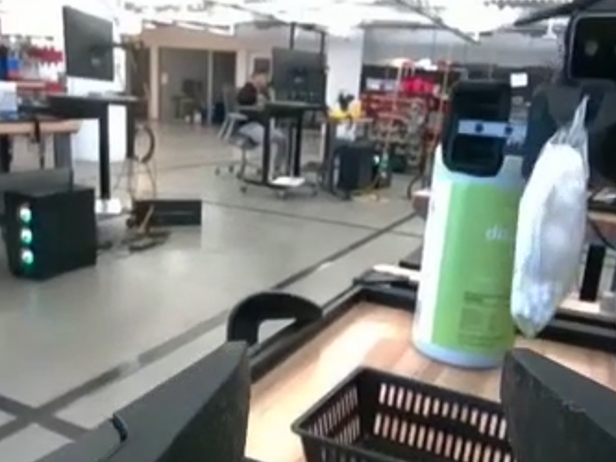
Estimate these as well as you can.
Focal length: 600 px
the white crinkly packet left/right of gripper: Right.
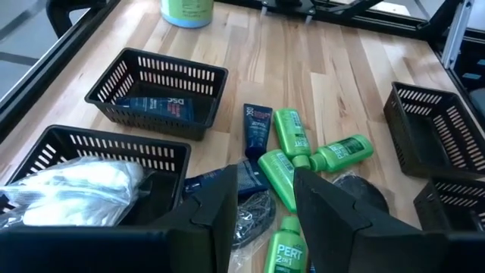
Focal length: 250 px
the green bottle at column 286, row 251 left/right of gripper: Right.
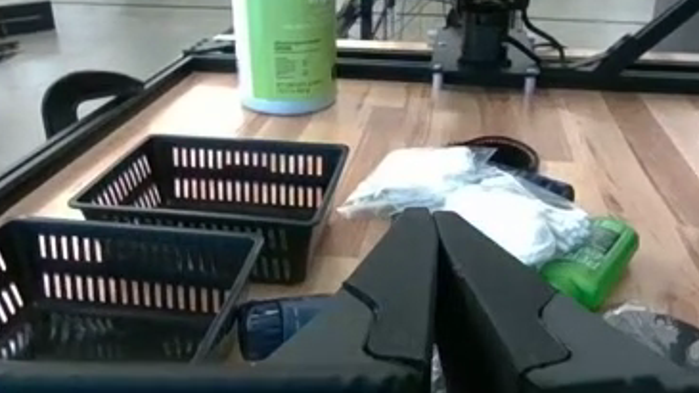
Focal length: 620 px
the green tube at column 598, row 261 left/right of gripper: Right.
